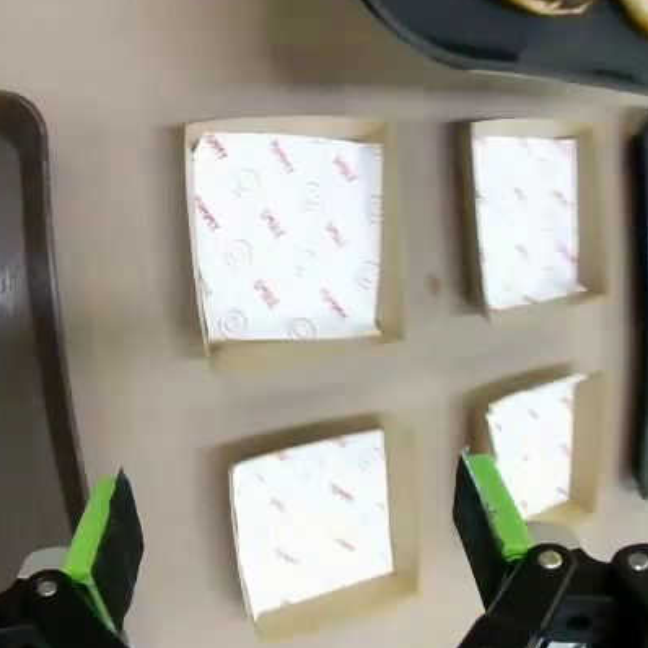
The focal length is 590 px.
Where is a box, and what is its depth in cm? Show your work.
Position in the image: (292, 315)
Endpoints: (289, 118), (300, 359)
Apparent size = sqrt((300 - 289)**2 + (359 - 118)**2) = 241 px
Real size ~ 15.6 cm
Depth = focal length * real size / apparent size = 590 * 15.6 / 241 = 38.2 cm
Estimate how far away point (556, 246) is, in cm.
46.4
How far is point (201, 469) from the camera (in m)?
0.368
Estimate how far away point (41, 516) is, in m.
0.325
